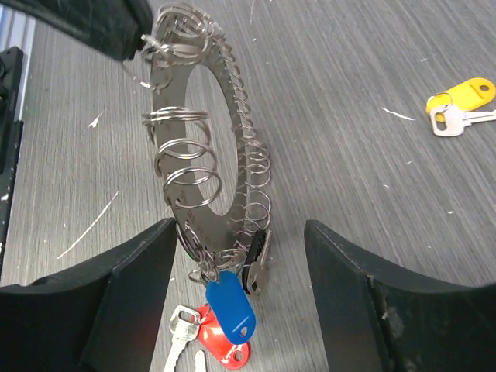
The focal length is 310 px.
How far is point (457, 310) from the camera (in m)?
0.048
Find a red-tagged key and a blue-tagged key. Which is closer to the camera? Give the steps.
Red-tagged key: at (233, 356), depth ≈ 19.8 cm
Blue-tagged key: at (228, 301), depth ≈ 16.4 cm
Depths: 16.4 < 19.8
Closer: blue-tagged key
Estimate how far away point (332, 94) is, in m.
0.257
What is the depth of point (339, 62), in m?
0.267
